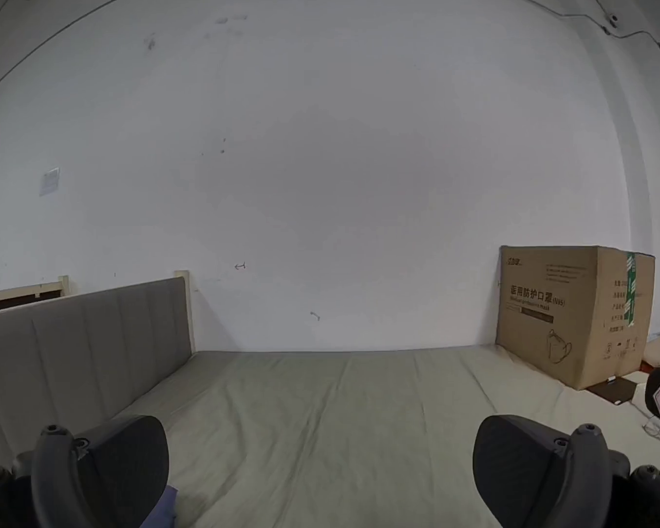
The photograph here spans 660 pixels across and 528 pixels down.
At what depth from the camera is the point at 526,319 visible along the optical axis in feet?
3.32

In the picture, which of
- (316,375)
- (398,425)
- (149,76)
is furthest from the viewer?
(149,76)

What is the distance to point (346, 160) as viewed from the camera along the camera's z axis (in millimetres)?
1198

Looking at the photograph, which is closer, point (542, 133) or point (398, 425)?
point (398, 425)

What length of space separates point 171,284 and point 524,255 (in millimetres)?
1527

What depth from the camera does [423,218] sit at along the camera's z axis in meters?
1.22

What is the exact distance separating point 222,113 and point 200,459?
1.39m

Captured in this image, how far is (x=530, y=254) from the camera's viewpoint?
1.01 metres

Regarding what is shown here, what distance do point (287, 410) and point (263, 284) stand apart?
0.63 m

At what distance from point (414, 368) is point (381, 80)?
1340 millimetres

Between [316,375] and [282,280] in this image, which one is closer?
[316,375]

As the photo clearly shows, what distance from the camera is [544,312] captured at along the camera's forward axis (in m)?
0.90

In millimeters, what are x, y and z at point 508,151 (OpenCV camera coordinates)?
(944, -615, 1213)

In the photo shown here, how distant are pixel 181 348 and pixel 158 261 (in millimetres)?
457

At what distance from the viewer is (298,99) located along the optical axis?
1182 millimetres

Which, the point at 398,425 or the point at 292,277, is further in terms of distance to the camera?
the point at 292,277

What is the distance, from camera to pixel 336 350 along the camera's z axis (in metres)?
1.22

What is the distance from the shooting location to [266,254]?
1.20 metres

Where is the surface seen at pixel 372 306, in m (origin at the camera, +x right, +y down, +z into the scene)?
(0.191, 0.187, 1.221)

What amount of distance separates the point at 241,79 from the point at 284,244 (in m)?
0.90

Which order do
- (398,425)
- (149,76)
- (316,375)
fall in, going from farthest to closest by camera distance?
(149,76)
(316,375)
(398,425)

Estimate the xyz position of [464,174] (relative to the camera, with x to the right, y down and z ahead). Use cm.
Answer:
(65.1, -44.4, 121.4)

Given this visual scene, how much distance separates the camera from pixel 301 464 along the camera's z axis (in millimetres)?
467
